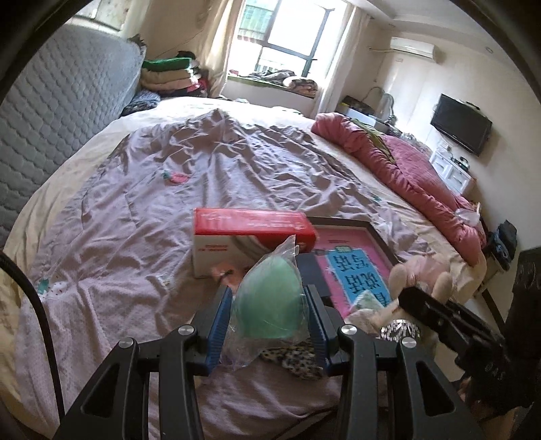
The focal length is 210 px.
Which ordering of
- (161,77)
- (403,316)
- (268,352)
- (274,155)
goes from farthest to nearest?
(161,77)
(274,155)
(268,352)
(403,316)

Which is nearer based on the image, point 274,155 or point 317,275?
point 317,275

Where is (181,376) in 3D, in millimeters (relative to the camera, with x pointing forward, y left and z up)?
(52, 28, -45)

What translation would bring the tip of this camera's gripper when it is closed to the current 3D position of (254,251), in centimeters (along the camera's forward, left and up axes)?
(15.1, 1.9, 1.4)

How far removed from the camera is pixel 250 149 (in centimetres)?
63.4

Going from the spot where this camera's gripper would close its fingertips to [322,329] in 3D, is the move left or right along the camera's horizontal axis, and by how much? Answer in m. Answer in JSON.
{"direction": "right", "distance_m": 0.023}

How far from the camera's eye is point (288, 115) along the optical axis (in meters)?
1.535

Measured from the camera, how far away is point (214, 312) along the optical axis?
91 mm

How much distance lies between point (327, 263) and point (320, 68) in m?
3.614

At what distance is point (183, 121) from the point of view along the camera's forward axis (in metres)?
0.632

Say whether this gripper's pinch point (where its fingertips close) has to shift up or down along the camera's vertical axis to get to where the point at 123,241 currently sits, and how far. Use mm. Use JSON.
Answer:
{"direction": "up", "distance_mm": 27}

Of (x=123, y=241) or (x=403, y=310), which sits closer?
(x=403, y=310)

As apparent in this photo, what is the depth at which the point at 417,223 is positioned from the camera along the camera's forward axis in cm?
67.6

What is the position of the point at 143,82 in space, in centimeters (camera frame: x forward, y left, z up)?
(112.3, 103.2, 126.9)

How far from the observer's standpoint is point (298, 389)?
202 millimetres

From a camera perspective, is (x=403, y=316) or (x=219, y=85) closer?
(x=403, y=316)

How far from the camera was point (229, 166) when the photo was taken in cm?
54.5

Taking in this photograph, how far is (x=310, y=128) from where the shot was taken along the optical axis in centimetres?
133.6

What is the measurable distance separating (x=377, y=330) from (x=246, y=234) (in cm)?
19.2

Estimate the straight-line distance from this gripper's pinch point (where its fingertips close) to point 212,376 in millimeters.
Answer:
152

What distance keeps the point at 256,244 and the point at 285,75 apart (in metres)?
3.409

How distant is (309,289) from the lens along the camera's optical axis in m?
0.110

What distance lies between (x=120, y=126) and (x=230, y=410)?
1.019 meters

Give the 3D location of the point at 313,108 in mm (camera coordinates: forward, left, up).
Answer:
(2778, -713, 2019)

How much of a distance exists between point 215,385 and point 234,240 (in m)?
0.181

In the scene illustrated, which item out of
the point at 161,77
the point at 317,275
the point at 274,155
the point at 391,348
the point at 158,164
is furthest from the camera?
the point at 161,77

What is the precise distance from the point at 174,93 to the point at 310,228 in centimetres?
178.4
